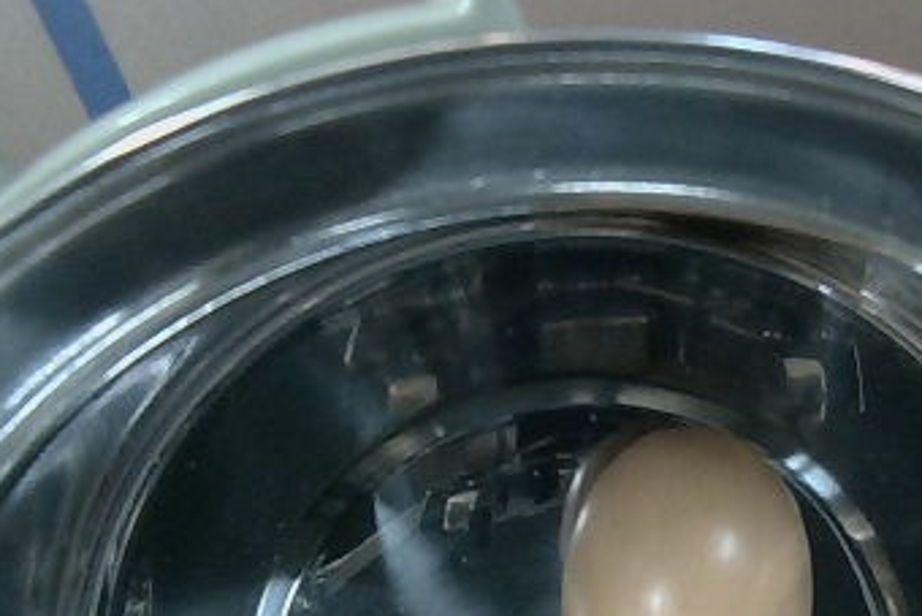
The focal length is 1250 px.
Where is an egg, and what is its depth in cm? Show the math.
Position in the image: (687, 549)
Edges: (562, 598), (812, 598)
Size in pixels = 812 - 562 = 250 px
Real size ≈ 4.9 cm
Depth = focal length * real size / size in pixels = 1250 * 4.9 / 250 = 24.5 cm
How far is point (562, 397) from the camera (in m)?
0.236
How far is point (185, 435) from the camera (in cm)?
21.4
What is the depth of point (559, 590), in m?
0.250
